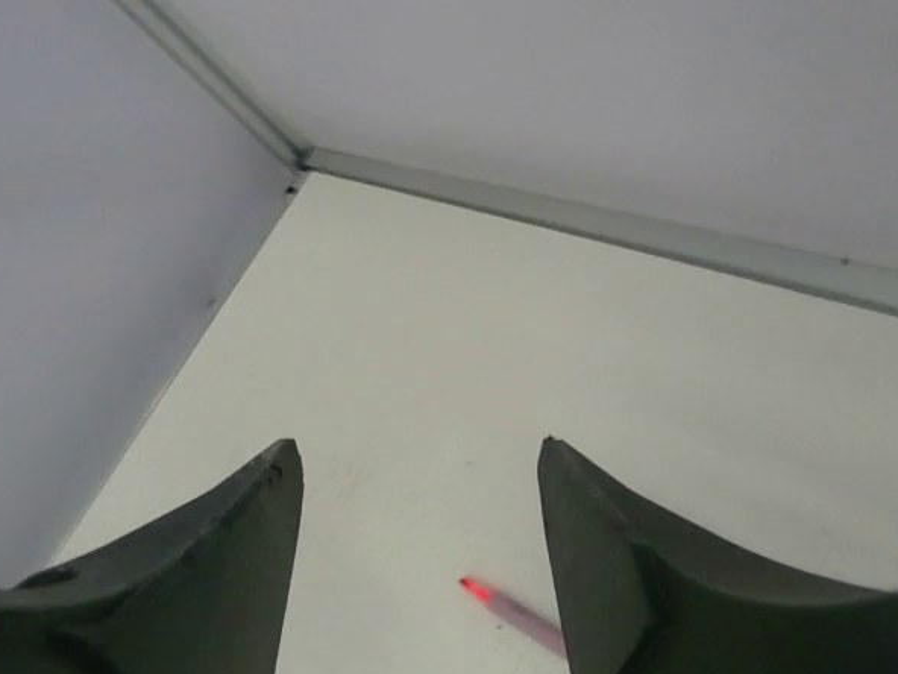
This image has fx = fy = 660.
Find: distance between gripper tips and the red-ended pen at pixel x=505, y=607. A rough figure will do. Reply in plain English.
The distance separating the red-ended pen at pixel x=505, y=607 from the fingertips is 26cm.
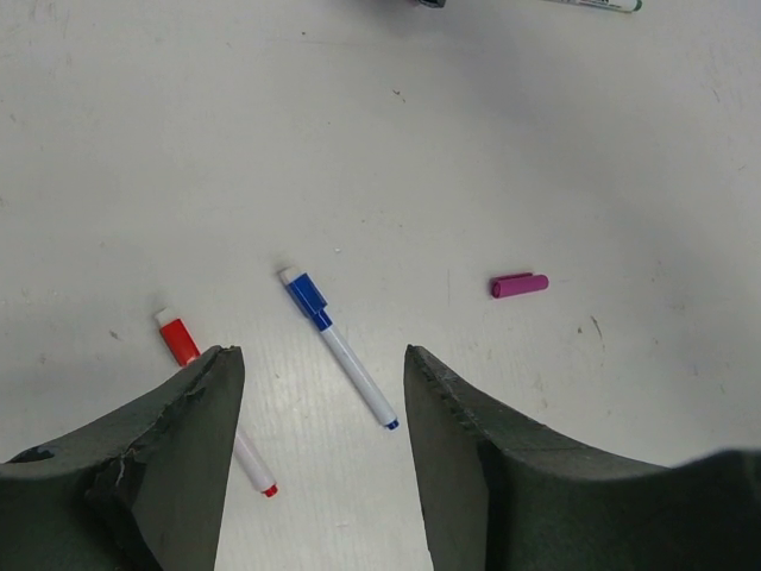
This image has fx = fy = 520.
Find: distance between gripper tips and the blue-ended pen at pixel x=310, y=302. A rough figure will do. Reply in plain English.
The distance separating the blue-ended pen at pixel x=310, y=302 from the fingertips is 14cm.
